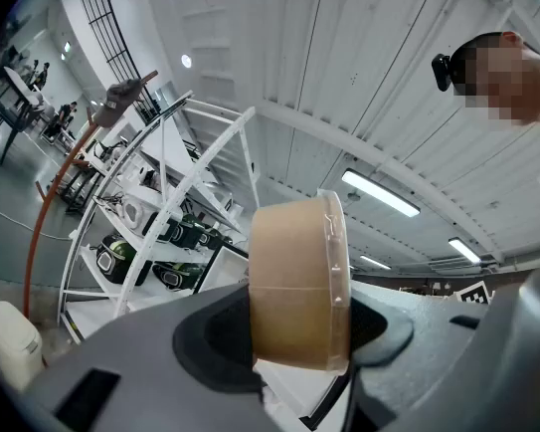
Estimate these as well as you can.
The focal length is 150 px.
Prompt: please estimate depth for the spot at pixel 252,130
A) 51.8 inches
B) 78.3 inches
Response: B

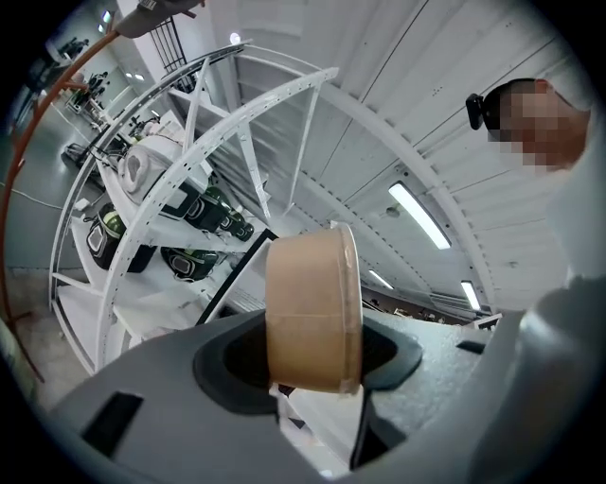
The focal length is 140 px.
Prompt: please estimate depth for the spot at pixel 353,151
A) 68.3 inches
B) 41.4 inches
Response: A

